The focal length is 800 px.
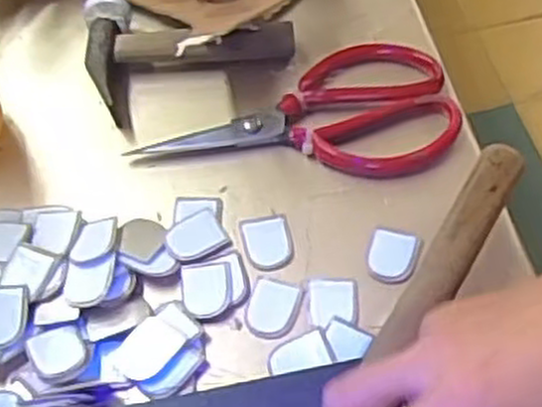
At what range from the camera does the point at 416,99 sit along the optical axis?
0.49m

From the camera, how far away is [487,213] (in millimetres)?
404

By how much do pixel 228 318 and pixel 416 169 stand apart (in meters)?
0.14

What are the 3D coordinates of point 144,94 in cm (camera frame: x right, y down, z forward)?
(-7.9, -6.9, 51.6)

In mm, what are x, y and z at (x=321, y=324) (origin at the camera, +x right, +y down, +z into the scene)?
(27, 63, 414)

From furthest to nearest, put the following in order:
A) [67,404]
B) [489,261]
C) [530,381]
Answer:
1. [489,261]
2. [67,404]
3. [530,381]

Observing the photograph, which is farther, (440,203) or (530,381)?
(440,203)

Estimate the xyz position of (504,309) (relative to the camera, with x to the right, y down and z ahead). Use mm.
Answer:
(93, 42, 308)

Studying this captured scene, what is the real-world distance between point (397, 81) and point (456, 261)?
5.94 inches

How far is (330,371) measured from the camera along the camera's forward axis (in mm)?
378

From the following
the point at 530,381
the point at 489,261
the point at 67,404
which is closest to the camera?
the point at 530,381

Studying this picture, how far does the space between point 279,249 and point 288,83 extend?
129 millimetres

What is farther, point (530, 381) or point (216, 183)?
point (216, 183)

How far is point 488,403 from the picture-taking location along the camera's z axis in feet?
0.93

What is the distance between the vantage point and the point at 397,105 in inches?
19.17

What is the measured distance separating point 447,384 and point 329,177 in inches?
8.04

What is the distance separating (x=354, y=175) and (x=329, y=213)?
0.098ft

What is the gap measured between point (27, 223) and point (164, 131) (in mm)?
106

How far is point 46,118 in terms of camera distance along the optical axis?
0.51m

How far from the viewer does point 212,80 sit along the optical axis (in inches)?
20.47

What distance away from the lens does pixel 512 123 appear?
1357 mm

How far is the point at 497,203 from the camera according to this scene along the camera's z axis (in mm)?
408

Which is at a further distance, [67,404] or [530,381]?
[67,404]
